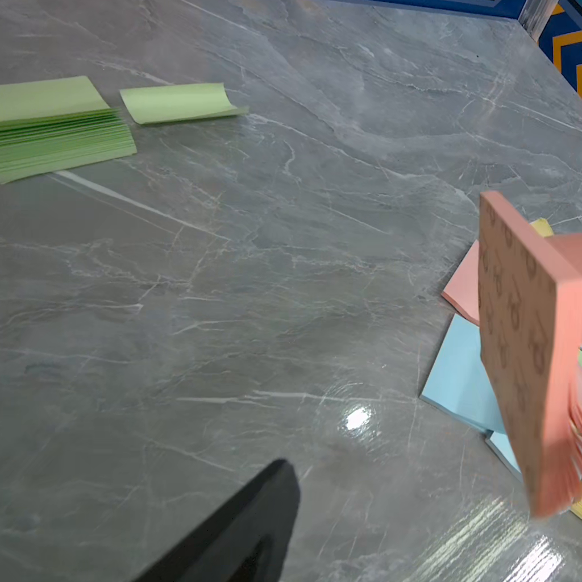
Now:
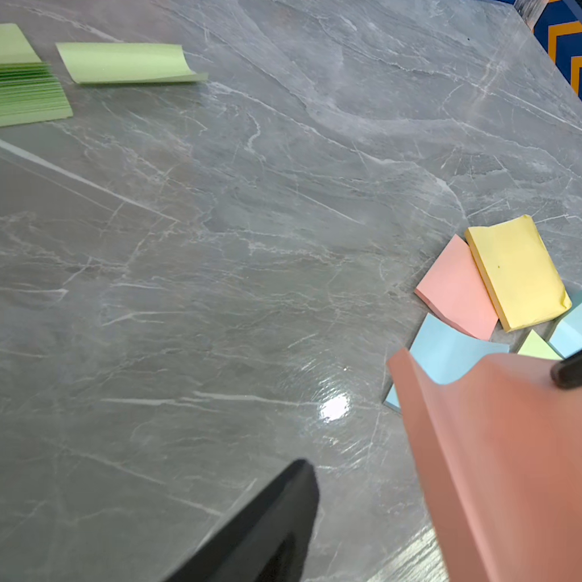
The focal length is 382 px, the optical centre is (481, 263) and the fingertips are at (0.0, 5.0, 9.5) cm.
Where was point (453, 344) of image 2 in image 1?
[479, 341]
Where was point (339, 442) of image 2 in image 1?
[381, 433]
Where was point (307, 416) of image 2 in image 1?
[352, 411]
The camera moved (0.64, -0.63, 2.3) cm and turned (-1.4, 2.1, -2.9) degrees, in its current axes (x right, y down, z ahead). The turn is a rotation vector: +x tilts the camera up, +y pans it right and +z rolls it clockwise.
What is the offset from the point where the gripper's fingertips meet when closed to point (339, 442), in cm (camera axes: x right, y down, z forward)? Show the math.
Same point in image 1: (381, 433)
Lens distortion: small
With the camera's turn undone = (381, 433) rotated by (1.4, -2.1, 2.9) degrees = (359, 418)
Disparity in y = 418 - 442 = -24 px
Pixels from centre = 418 - 263 = 155 px
Depth = (focal length * move down - pixels from centre * move ahead) / disparity = (382 * (-0.63) - 155 * 2.3) / (-24) = (-240.66 - 356.5) / (-24) = -597.16 / (-24) = 24.9 cm
Right of the camera: about -9.3 cm
Down from the camera: about 10.9 cm
From the fingertips = (right, down, depth) - fingertips = (-9.3, 10.9, 24.9) - (0.0, 5.0, 9.5) = (-9.3, 5.9, 15.4) cm
If I closed now, would that point be between the fingertips? no
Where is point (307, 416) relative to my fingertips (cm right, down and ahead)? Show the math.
Same point in image 1: (352, 411)
Lens distortion: small
With the camera's turn undone = (352, 411) rotated by (1.4, -2.1, 2.9) degrees = (330, 395)
Disparity in x = 330 - 307 = 23 px
Pixels from centre = 330 - 481 = -151 px
Depth = (focal length * move right - pixels from centre * move ahead) / disparity = (382 * 0.64 - (-151) * 2.3) / 23 = (244.48 - (-347.3)) / 23 = 591.78 / 23 = 25.7 cm
Right of the camera: about -11.7 cm
Down from the camera: about 9.7 cm
From the fingertips = (right, down, depth) - fingertips = (-11.7, 9.7, 25.7) - (0.0, 5.0, 9.5) = (-11.7, 4.7, 16.2) cm
If I closed now, would that point be between the fingertips? no
